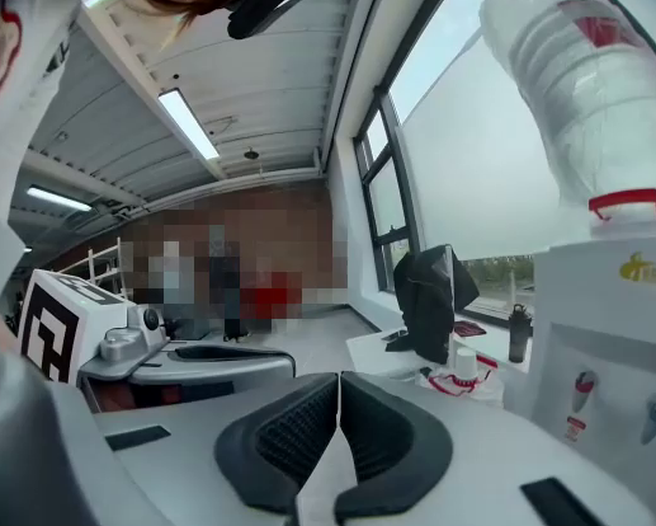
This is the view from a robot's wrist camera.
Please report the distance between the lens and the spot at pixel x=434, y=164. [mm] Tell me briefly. Measured from the camera, the spot at pixel x=434, y=164 is 1250mm away.
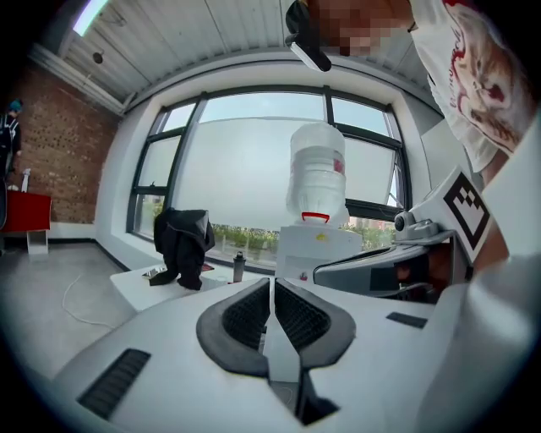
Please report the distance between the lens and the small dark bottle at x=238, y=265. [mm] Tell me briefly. Measured from the camera, the small dark bottle at x=238, y=265 is 851mm away.
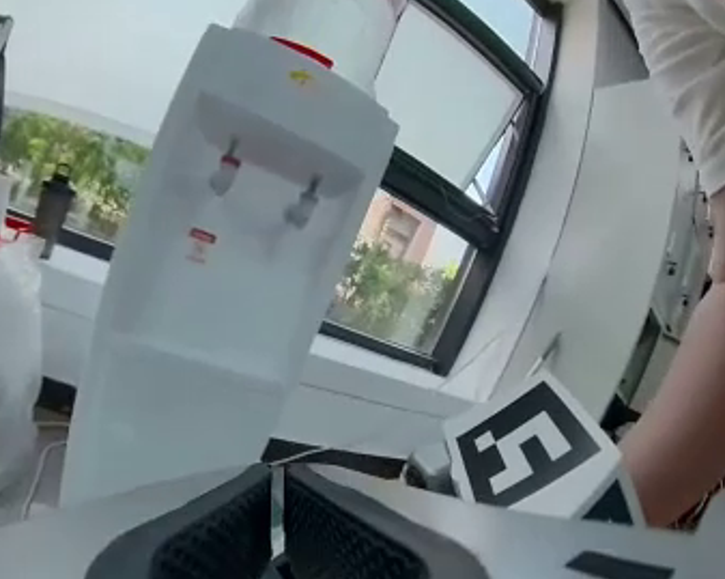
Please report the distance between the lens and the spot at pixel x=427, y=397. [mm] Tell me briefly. Measured from the camera, the spot at pixel x=427, y=397 is 1176mm away.
